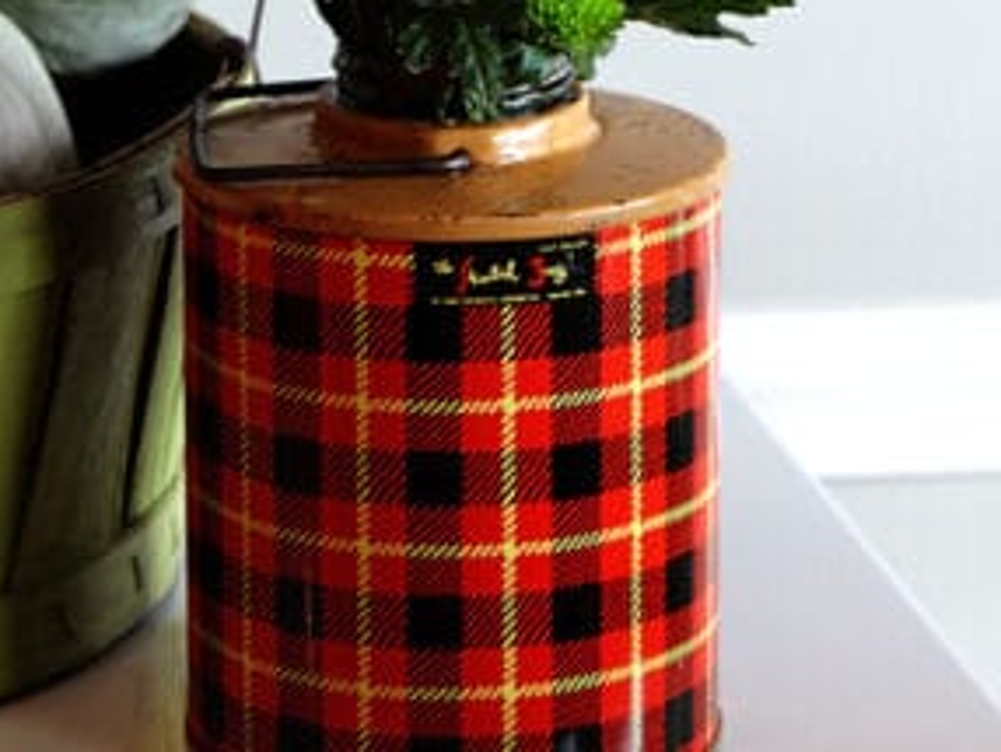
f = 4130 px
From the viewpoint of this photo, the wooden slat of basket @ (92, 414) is 1.78 meters away.
